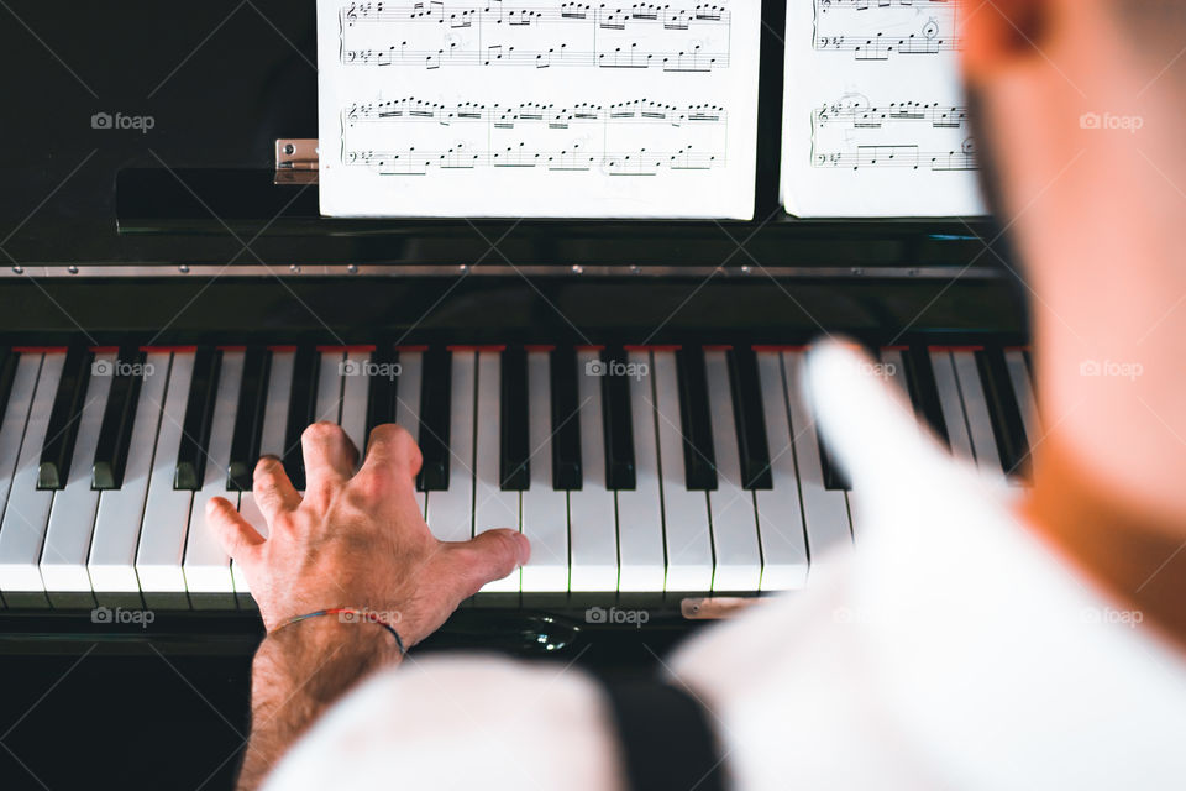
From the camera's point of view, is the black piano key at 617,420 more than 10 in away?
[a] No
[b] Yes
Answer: [b]
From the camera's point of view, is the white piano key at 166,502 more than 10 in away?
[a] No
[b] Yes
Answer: [b]
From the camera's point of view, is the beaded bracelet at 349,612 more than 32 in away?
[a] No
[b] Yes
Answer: [a]
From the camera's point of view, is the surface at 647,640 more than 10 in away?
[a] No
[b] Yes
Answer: [b]
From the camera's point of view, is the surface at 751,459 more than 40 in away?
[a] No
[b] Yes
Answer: [a]
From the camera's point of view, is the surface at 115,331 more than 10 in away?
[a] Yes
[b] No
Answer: [a]
